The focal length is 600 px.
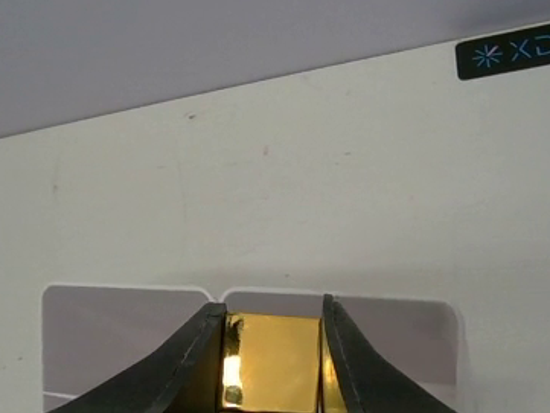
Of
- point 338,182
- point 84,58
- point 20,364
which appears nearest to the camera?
point 338,182

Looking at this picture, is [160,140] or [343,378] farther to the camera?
[160,140]

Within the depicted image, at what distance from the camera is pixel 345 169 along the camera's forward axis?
0.414 metres

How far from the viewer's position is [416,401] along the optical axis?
0.084 meters

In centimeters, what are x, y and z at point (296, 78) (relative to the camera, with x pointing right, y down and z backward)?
(1.7, -9.8, -47.0)

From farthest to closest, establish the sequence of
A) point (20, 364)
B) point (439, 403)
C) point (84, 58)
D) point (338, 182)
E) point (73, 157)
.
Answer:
point (73, 157), point (84, 58), point (20, 364), point (338, 182), point (439, 403)

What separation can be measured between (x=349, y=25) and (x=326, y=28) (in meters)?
0.016

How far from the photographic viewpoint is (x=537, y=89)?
386 mm

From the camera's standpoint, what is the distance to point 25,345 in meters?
0.448

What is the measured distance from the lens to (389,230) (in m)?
0.379

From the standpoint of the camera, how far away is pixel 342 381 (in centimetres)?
9.3

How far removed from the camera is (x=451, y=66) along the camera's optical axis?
1.381 ft

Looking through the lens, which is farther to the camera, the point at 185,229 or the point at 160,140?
the point at 160,140

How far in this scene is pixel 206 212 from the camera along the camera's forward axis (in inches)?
17.37

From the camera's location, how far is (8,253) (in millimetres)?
501

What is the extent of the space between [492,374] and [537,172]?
127 millimetres

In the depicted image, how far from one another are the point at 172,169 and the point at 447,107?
0.694 feet

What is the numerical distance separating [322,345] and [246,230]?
0.966ft

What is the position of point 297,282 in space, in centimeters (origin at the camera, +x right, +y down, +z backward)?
(1.5, 5.0, -38.6)

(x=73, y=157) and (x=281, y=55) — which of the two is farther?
(x=73, y=157)

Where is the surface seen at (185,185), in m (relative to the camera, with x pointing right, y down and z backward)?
(-0.068, -0.016, -0.462)

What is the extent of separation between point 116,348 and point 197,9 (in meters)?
0.247

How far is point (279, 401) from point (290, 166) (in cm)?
31.5
